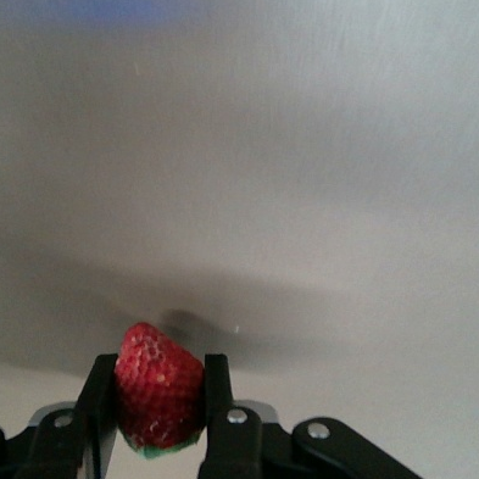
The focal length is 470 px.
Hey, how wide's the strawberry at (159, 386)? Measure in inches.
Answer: 1.0 inches
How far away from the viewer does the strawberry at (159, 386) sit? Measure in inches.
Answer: 5.4 inches
